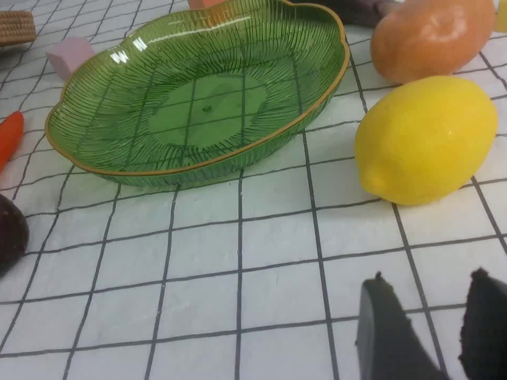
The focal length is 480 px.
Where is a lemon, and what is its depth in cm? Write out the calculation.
Position in the image: (427, 130)
Opposite edges: (410, 82), (442, 196)
Apparent span = √((442 - 410)² + (196 - 82)²) = 118 px
True span ≈ 6.5 cm
Distance = focal length · true span / apparent span = 480 · 6.5 / 118 = 26.4 cm
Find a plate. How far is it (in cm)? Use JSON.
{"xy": [185, 103], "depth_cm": 43.0}
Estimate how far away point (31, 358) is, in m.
0.276
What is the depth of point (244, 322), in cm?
25.7
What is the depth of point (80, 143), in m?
0.399
